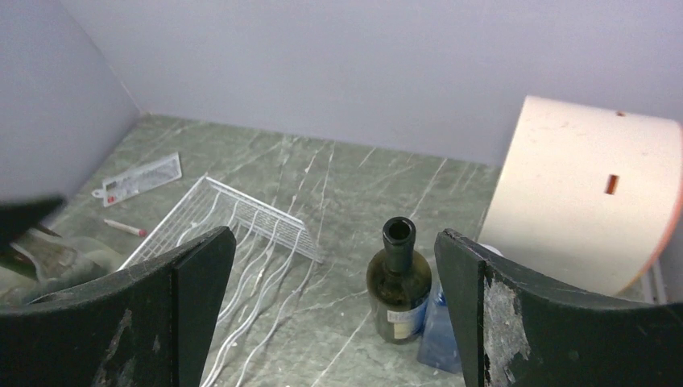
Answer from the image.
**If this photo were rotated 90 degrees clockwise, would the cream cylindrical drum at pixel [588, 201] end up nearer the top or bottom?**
bottom

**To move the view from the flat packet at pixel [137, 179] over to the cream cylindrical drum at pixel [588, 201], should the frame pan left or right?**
right

